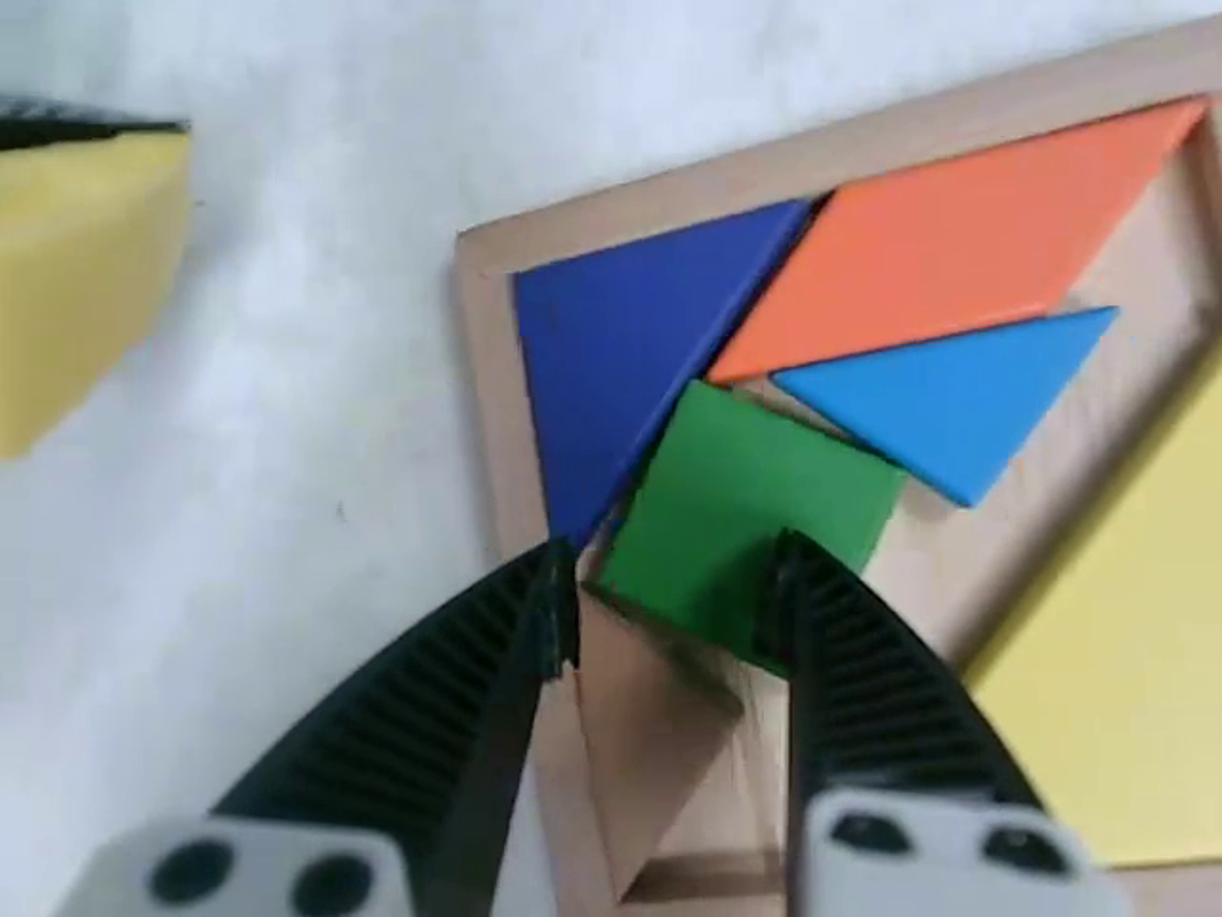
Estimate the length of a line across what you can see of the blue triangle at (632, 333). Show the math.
Real size ≈ 3.5 cm
Opposite edges: (536, 267), (695, 377)
Size in pixels = √((695 − 536)² + (377 − 267)²) = 193 px
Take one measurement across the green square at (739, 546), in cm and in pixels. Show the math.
Real size ≈ 4.1 cm
Opposite edges: (694, 642), (799, 423)
Size in pixels = √((799 − 694)² + (642 − 423)²) = 243 px
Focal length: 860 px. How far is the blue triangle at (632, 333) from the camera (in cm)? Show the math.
Depth = focal length × real size / size in pixels = 860 × 3.5 / 193 = 15.6 cm
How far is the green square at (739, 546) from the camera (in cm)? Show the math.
Depth = focal length × real size / size in pixels = 860 × 4.1 / 243 = 14.5 cm
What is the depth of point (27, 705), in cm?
18.7
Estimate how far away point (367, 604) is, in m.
0.172
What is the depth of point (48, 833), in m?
0.188
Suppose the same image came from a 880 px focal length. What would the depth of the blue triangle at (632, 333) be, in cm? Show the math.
Depth = focal length × real size / size in pixels = 880 × 3.5 / 193 = 16.0 cm
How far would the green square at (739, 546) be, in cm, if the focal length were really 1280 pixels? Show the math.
Depth = focal length × real size / size in pixels = 1280 × 4.1 / 243 = 21.6 cm
